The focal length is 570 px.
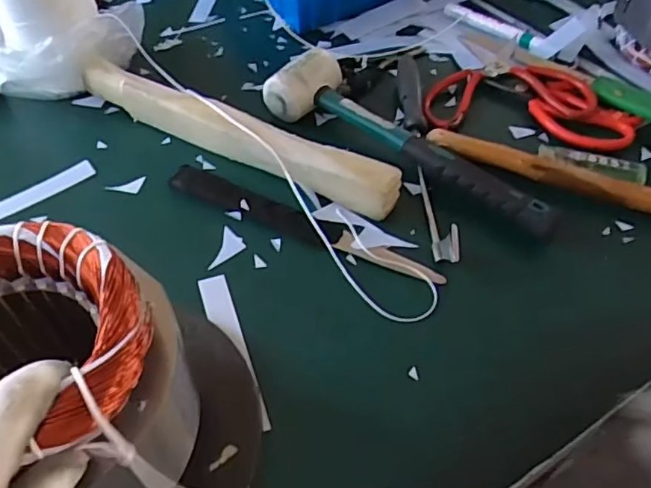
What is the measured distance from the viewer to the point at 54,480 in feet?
0.667

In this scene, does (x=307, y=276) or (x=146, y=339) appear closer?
(x=146, y=339)

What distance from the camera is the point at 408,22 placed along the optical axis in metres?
0.644

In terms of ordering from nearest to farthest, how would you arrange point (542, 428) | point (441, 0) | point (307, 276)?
point (542, 428) → point (307, 276) → point (441, 0)

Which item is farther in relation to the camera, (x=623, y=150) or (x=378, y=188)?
(x=623, y=150)

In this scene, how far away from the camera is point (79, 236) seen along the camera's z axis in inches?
10.52

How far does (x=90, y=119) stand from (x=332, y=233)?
28.5 cm

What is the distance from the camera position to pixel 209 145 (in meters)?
0.496

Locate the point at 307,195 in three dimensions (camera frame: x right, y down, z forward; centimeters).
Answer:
(-1.5, -4.0, 46.5)

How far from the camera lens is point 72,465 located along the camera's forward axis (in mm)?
210

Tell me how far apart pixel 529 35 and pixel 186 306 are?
17.44 inches

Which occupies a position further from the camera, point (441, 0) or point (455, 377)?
point (441, 0)

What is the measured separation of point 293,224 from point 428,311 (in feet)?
0.408

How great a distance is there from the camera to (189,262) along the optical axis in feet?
1.434

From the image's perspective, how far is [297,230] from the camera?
0.451 metres

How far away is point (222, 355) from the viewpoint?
0.376 m

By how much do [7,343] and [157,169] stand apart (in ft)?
0.810

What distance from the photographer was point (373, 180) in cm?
44.2

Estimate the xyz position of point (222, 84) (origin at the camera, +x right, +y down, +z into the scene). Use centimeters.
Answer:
(-10.8, -16.7, 58.7)

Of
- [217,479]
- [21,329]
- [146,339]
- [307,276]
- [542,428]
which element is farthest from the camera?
[307,276]

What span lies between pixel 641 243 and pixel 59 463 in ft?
1.387

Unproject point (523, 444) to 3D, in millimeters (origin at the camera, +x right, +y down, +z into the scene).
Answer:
(121, 123, 357)

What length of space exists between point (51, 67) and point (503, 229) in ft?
1.437
